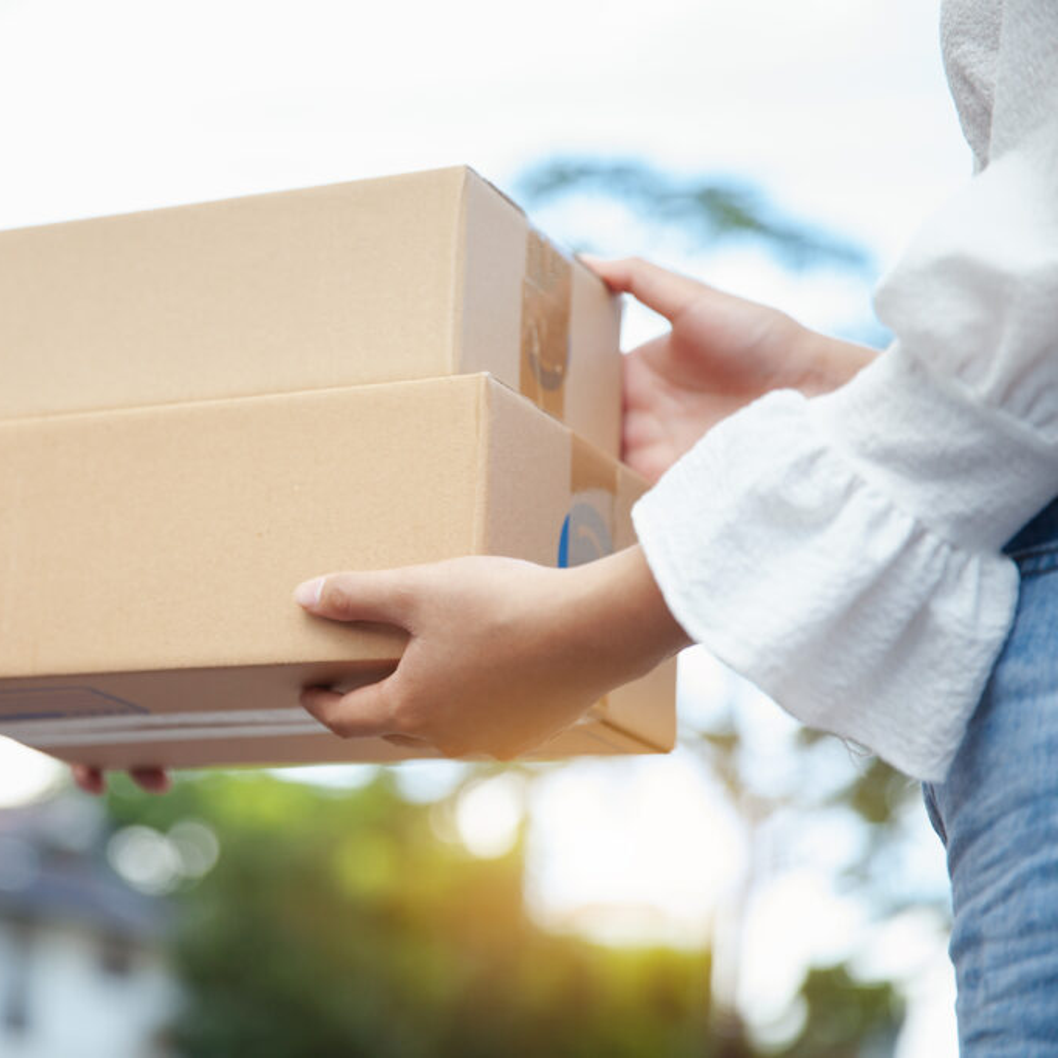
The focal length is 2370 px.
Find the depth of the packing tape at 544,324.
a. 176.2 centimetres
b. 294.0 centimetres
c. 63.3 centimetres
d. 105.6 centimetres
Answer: d
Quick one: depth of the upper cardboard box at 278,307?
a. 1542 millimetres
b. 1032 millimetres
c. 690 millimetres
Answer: b
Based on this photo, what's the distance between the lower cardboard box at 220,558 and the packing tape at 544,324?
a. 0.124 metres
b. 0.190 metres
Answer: b
